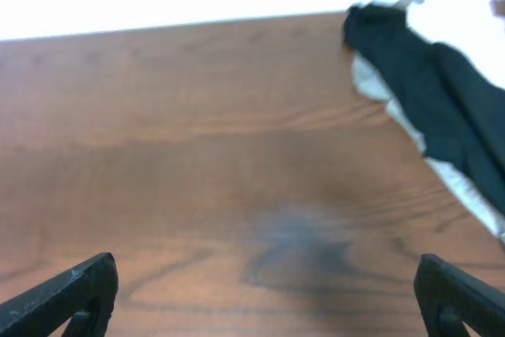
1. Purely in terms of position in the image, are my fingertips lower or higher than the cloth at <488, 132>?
lower
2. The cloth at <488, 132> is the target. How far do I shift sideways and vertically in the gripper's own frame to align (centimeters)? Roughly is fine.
right: 27cm and down: 4cm
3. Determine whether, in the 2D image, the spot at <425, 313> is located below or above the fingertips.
below
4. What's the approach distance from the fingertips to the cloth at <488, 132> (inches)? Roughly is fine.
approx. 11in
